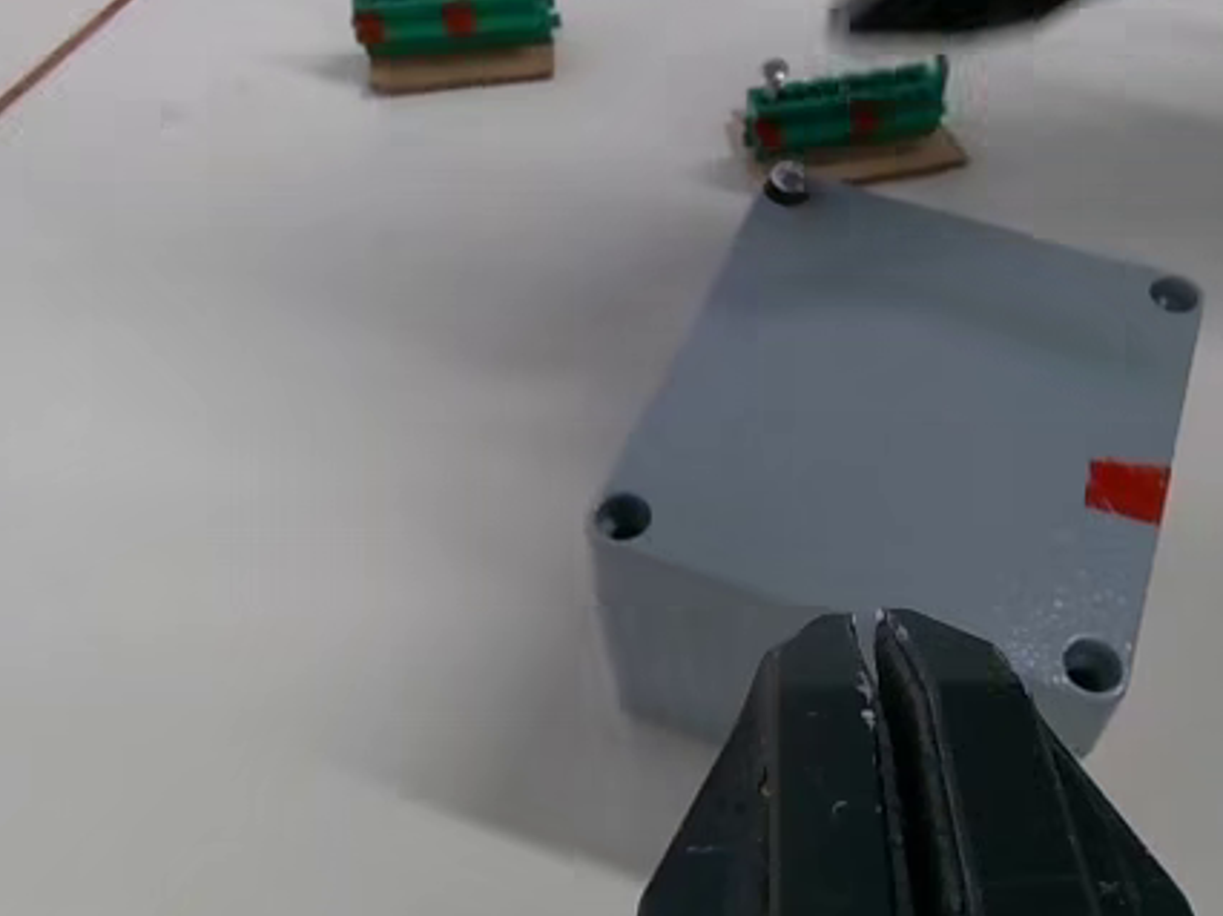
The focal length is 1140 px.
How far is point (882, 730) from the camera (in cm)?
7.4
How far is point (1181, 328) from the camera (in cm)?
16.3
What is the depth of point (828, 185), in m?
0.175
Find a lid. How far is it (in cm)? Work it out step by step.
Pixel: (945, 432)
Endpoints: (687, 338), (1162, 510)
Apparent size = √((1162 − 687)² + (510 − 338)²) = 505 px
Physical size ≈ 6.8 cm
Distance = focal length × physical size / apparent size = 1140 × 6.8 / 505 = 15.4 cm
